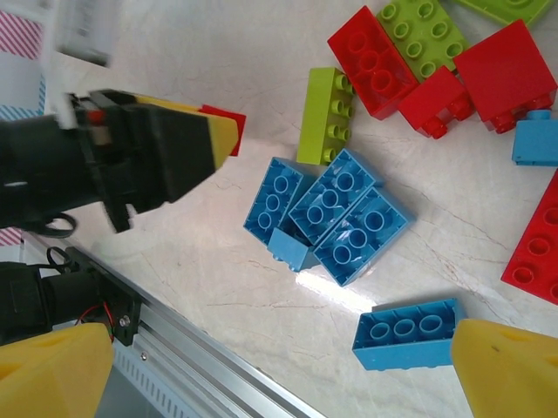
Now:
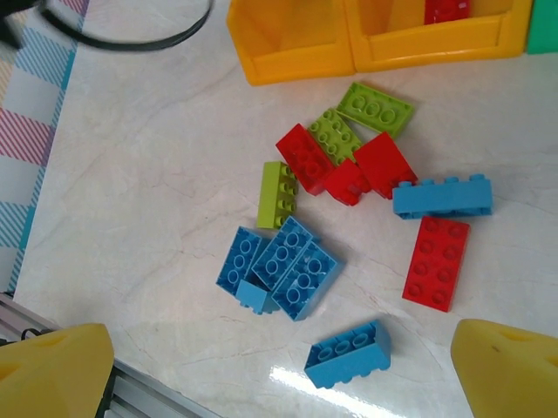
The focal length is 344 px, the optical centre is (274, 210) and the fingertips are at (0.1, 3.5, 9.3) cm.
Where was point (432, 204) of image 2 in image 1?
out of view
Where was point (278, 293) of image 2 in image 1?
[322, 249]
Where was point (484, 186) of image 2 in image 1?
out of view
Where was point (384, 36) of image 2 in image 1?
out of view
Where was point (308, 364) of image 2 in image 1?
[357, 341]
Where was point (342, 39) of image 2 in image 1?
out of view
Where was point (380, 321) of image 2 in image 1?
[458, 300]
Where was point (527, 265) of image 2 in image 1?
out of view
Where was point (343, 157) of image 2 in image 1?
[431, 63]
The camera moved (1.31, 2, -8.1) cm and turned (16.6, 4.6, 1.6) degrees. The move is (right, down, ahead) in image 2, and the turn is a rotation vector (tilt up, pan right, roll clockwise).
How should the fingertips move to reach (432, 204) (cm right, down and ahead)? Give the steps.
In image 1: out of view, so can't triangulate
Depth ≈ 24.1 cm
Right of the camera = (x - centre x) · depth / focal length = (432 - 274) · 24.1 / 344 = 11.1 cm
Down from the camera = (y - centre y) · depth / focal length = (204 - 210) · 24.1 / 344 = -0.4 cm
Offset = (right, down, depth) - fingertips = (11.1, -0.4, 24.1) - (0.1, 3.5, 9.3) = (11.0, -3.9, 14.8) cm
Between the fingers? no
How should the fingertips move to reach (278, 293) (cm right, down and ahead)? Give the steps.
In image 1: (322, 249)
Lens distortion: small
Without the rotation = (322, 249) rotated by (-16.6, -4.6, -1.6) degrees = (299, 355)
Parallax in y = 355 - 293 = 62 px
Pixels from centre = 355 - 210 = 145 px
Depth = (focal length · move down - pixels from centre · move ahead) / parallax = (344 · 2 - 145 · (-8.1)) / 62 = (688 - (-1174.5)) / 62 = 1862.5 / 62 = 30.0 cm
Right of the camera = (x - centre x) · depth / focal length = (278 - 274) · 30.0 / 344 = 0.3 cm
Down from the camera = (y - centre y) · depth / focal length = (293 - 210) · 30.0 / 344 = 7.2 cm
Offset = (right, down, depth) - fingertips = (0.3, 7.2, 30.0) - (0.1, 3.5, 9.3) = (0.2, 3.7, 20.7) cm
Between the fingers? no
